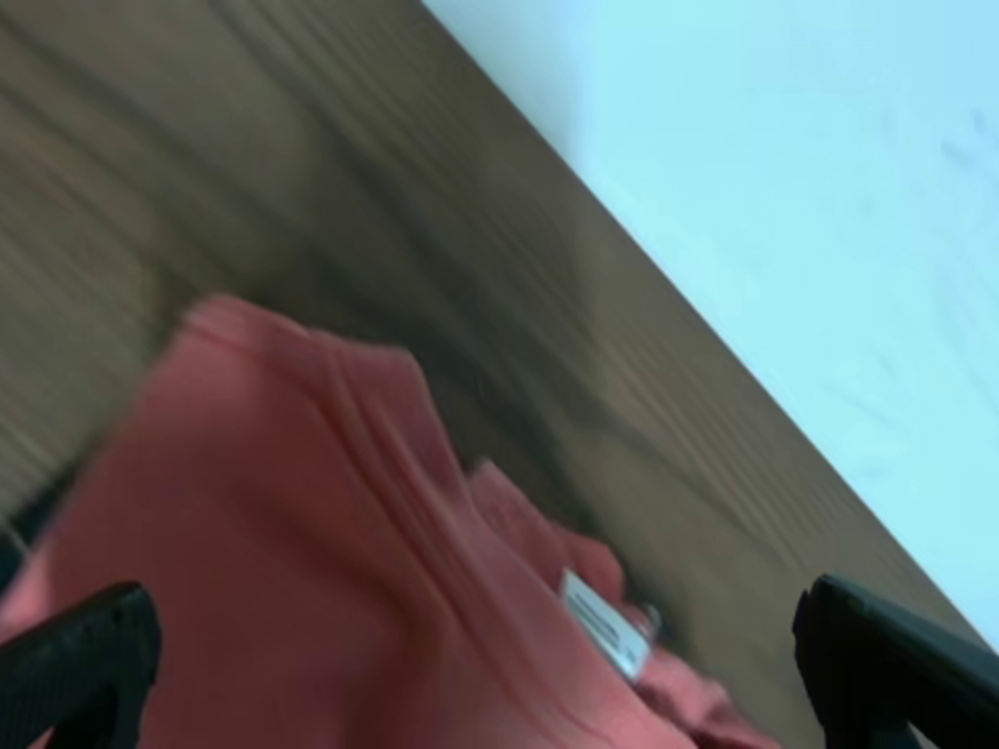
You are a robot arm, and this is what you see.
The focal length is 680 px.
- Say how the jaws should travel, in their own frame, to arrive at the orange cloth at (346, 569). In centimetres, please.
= left by 3.8, down by 6.6 and forward by 8.2
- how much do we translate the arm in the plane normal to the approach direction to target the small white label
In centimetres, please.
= right by 4.2 and down by 7.9
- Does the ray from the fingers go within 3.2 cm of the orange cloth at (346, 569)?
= no
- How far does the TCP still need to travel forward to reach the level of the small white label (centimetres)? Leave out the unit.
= 6.2
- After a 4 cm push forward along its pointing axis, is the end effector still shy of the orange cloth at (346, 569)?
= yes
